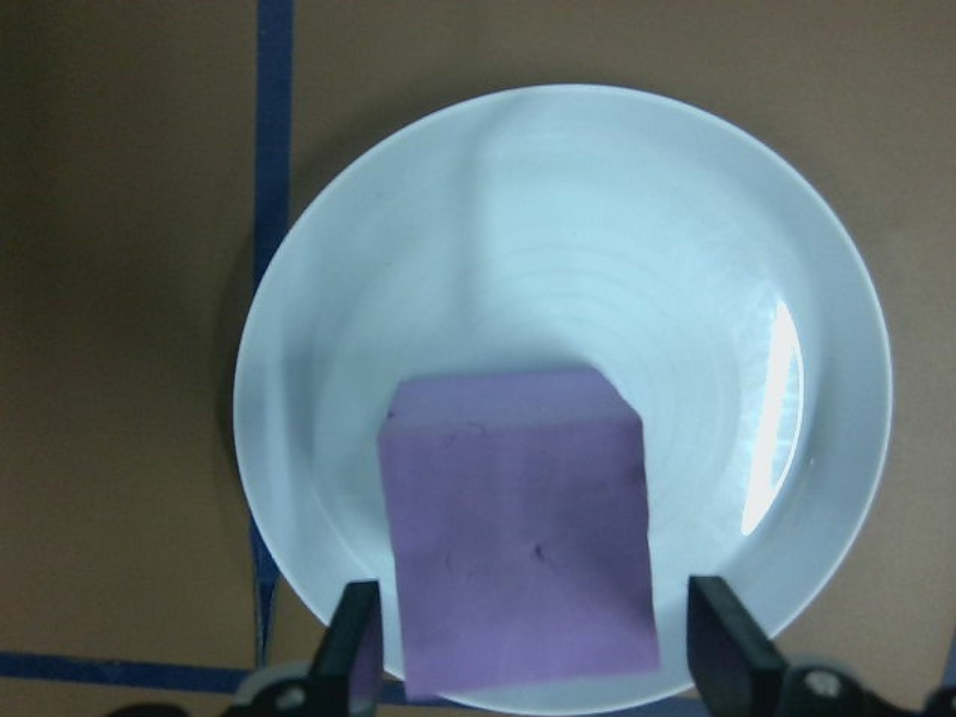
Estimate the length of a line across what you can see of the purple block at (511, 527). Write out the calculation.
True span ≈ 6.0 cm
Opposite edges: (391, 541), (647, 513)
Apparent span = √((647 - 391)² + (541 - 513)²) = 258 px
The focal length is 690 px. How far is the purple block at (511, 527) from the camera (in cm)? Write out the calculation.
Distance from the camera = focal length · true span / apparent span = 690 · 6.0 / 258 = 16.0 cm
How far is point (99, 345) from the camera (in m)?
0.21
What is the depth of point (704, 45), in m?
0.20
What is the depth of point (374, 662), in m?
0.14
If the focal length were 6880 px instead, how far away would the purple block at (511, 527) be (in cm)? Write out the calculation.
Distance from the camera = focal length · true span / apparent span = 6880 · 6.0 / 258 = 160.0 cm
